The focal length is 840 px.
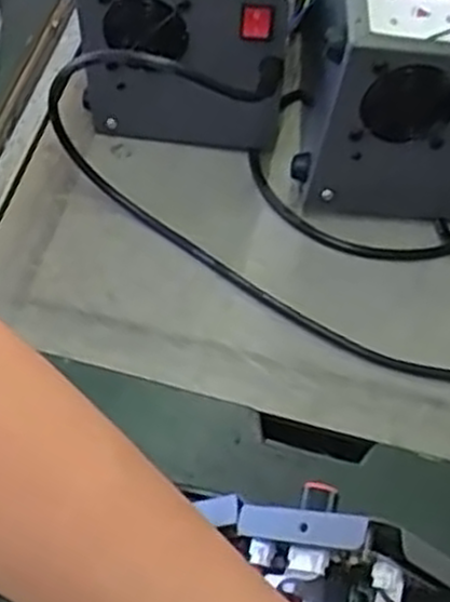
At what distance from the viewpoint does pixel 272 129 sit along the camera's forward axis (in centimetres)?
75.0

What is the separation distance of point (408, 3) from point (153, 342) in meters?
0.31

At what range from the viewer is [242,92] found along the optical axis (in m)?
0.67

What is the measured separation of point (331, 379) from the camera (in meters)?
0.66

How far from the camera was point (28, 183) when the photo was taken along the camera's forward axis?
75.5 centimetres

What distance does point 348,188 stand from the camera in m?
0.72

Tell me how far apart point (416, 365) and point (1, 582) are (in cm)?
44.0

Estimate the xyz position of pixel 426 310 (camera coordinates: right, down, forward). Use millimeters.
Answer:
(158, 10, 691)

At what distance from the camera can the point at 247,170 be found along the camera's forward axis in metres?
0.76

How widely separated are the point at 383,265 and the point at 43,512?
48.7cm

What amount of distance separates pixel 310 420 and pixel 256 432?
44 mm

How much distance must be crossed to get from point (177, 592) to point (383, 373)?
413 mm

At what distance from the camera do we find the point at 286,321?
67.9cm

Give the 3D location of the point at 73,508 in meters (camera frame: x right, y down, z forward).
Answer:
(-0.051, 0.070, 0.274)

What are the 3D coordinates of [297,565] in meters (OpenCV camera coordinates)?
(0.032, 0.120, 0.376)

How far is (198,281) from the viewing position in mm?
698

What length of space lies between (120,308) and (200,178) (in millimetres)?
149

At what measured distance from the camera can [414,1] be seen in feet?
2.18
